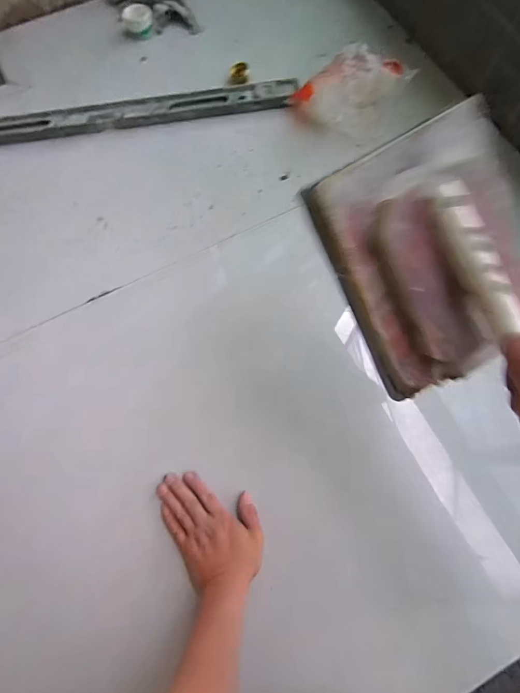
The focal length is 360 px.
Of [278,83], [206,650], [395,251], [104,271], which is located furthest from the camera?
[278,83]

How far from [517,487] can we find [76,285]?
807 millimetres

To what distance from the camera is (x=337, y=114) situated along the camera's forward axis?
70.1 centimetres

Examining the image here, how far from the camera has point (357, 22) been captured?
32.70 inches

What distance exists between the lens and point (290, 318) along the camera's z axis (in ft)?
2.035

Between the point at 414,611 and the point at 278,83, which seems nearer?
the point at 414,611

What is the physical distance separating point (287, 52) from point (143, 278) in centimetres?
62.0

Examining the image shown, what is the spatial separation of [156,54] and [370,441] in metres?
0.934

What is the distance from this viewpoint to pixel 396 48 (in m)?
0.812

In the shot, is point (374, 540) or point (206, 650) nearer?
point (206, 650)

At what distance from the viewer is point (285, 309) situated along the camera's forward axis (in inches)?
24.47

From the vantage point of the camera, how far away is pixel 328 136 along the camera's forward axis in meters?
0.718

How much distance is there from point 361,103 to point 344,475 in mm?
694

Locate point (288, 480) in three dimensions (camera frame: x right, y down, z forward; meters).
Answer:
(0.045, 0.213, 0.577)

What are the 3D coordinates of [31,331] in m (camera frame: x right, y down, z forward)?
(-0.402, -0.027, 0.642)

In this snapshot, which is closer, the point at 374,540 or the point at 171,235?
the point at 374,540

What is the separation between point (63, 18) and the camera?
853mm

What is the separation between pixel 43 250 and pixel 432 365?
67.5 cm

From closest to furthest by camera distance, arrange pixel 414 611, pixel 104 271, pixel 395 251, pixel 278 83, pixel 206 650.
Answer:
pixel 395 251 → pixel 206 650 → pixel 414 611 → pixel 104 271 → pixel 278 83

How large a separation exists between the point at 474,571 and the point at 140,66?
114.7cm

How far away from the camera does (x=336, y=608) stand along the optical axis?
514 mm

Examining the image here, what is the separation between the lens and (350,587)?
0.516m

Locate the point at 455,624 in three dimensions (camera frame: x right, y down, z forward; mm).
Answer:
(272, 386, 507)
